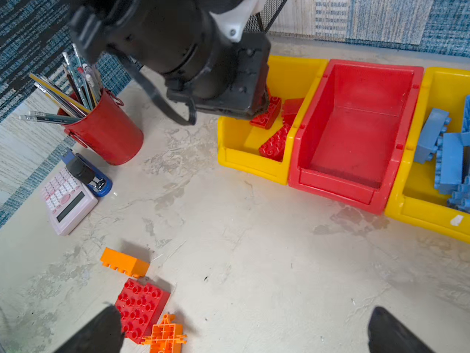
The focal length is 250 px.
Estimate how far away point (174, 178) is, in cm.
45.6
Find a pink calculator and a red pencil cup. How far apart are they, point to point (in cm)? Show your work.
Pink calculator: at (68, 197), depth ≈ 48.0 cm
Red pencil cup: at (106, 132), depth ≈ 45.2 cm
Difference across the image ≈ 14.1 cm
Depth difference = 48.0 − 45.2 = 2.8 cm
Distance = √(difference across the image² + depth difference²) = √(14.1² + 2.8²) = 14.4 cm
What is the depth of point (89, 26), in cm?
12.8
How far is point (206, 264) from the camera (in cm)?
36.4
